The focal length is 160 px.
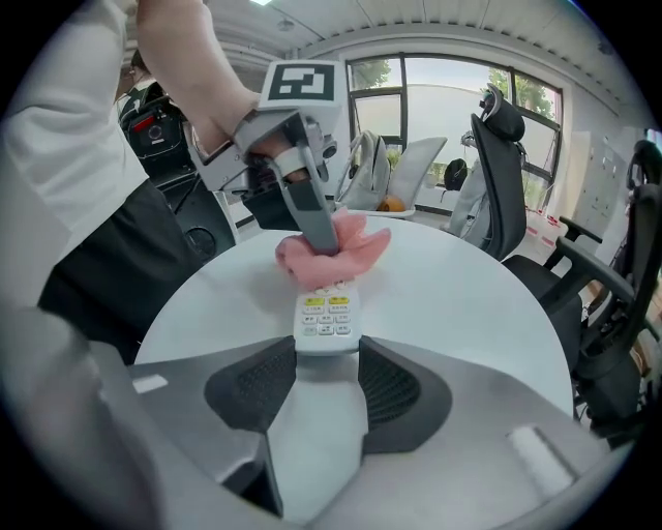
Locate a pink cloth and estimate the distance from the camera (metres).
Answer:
(326,270), 0.135 metres

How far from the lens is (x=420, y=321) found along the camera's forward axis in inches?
4.98

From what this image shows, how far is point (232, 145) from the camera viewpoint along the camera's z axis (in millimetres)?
103

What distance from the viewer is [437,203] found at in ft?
7.055

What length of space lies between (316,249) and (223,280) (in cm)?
14.6

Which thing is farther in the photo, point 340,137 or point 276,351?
point 340,137

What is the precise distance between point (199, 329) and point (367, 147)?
0.761m

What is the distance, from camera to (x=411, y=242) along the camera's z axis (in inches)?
8.92

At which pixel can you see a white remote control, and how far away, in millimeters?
[327,321], 114 millimeters

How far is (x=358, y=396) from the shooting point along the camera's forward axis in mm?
86

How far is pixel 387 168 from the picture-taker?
606 millimetres

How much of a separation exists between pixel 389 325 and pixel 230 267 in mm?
228

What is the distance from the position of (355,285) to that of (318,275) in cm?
3.3

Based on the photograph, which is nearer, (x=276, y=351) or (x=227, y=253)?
(x=276, y=351)

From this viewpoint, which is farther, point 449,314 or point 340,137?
point 340,137

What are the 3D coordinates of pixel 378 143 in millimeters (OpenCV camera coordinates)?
(202, -495, 547)

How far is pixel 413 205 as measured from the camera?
22.97 inches

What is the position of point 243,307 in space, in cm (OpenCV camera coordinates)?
(-9.5, 5.1, 15.4)

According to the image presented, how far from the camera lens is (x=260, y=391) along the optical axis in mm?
64
